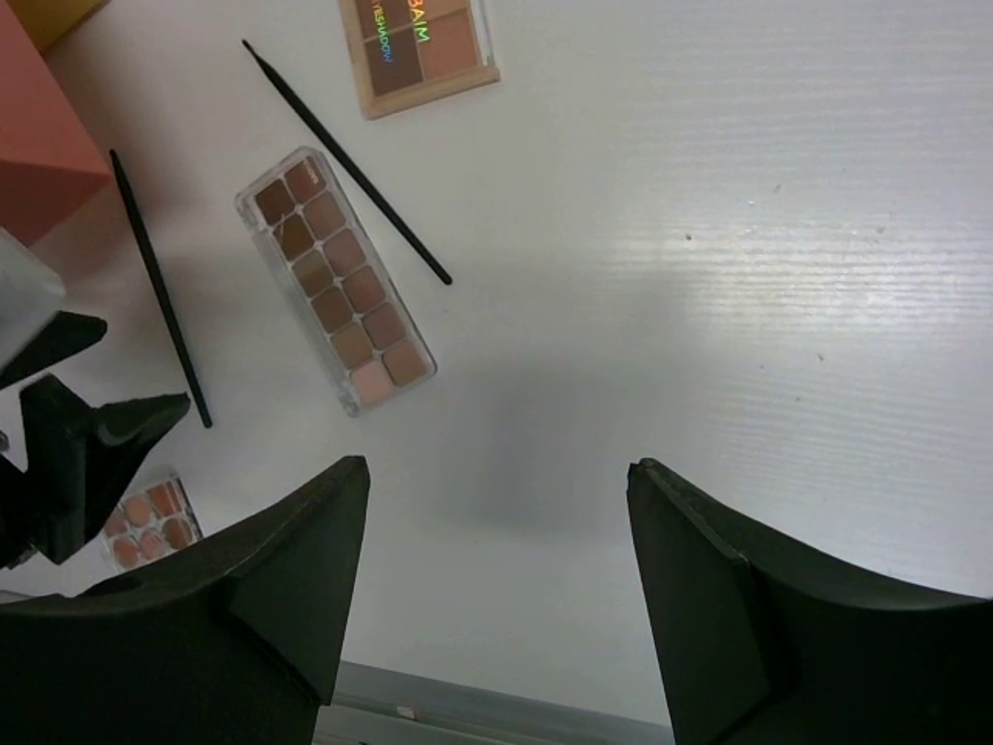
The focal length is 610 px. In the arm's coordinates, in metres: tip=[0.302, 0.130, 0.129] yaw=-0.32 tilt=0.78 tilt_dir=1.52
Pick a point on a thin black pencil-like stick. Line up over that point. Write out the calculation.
Thin black pencil-like stick: pixel (270, 73)
Where the gripper would land: (579, 392)
Gap right in the image ≈ -0.155 m
Gap up in the image ≈ 0.158 m
Image right, in the arm's axes = (cos(yaw), sin(yaw)) = (cos(-0.32), sin(-0.32)) = (0.949, -0.315)
Image up, in the arm's axes = (-sin(yaw), cos(yaw)) = (0.315, 0.949)
Move = gap right * image right + gap up * image up = -0.155 * (0.949, -0.315) + 0.158 * (0.315, 0.949) = (-0.097, 0.199) m
Target = tip + move = (0.302, 0.130) + (-0.097, 0.199) = (0.205, 0.329) m
Distance to move = sqrt((-0.097)^2 + 0.199^2) = 0.221 m
Lined up before the move (within 0.02 m)? 0.221 >= 0.02, so no
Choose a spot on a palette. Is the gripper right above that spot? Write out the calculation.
Palette: pixel (315, 247)
Where the gripper would land: (579, 392)
Gap right in the image ≈ -0.134 m
Gap up in the image ≈ 0.071 m
Image right, in the arm's axes = (cos(yaw), sin(yaw)) = (cos(-0.32), sin(-0.32)) = (0.949, -0.315)
Image up, in the arm's axes = (-sin(yaw), cos(yaw)) = (0.315, 0.949)
Move = gap right * image right + gap up * image up = -0.134 * (0.949, -0.315) + 0.071 * (0.315, 0.949) = (-0.105, 0.110) m
Target = tip + move = (0.302, 0.130) + (-0.105, 0.110) = (0.197, 0.240) m
Distance to move = sqrt((-0.105)^2 + 0.110^2) = 0.152 m
Lined up (within 0.02 m)? 0.152 >= 0.02, so no
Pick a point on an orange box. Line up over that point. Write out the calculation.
Orange box: pixel (53, 166)
Where the gripper would land: (579, 392)
Gap right in the image ≈ -0.193 m
Gap up in the image ≈ 0.096 m
Image right, in the arm's axes = (cos(yaw), sin(yaw)) = (cos(-0.32), sin(-0.32)) = (0.949, -0.315)
Image up, in the arm's axes = (-sin(yaw), cos(yaw)) = (0.315, 0.949)
Move = gap right * image right + gap up * image up = -0.193 * (0.949, -0.315) + 0.096 * (0.315, 0.949) = (-0.153, 0.152) m
Target = tip + move = (0.302, 0.130) + (-0.153, 0.152) = (0.149, 0.282) m
Distance to move = sqrt((-0.153)^2 + 0.152^2) = 0.216 m
Lined up before the move (within 0.02 m)? 0.216 >= 0.02, so no
